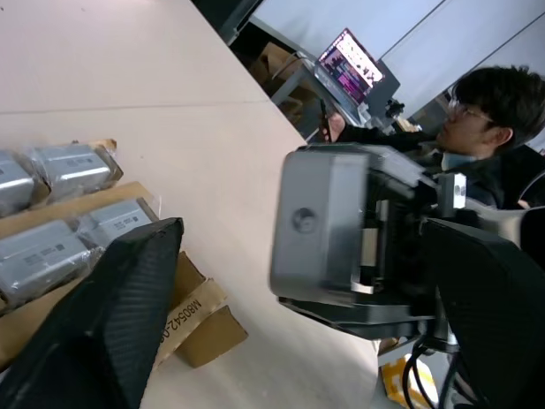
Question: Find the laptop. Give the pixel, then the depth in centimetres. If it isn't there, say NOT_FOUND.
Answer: (353, 65), 152.2 centimeters

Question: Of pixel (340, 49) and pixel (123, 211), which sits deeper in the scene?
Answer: pixel (340, 49)

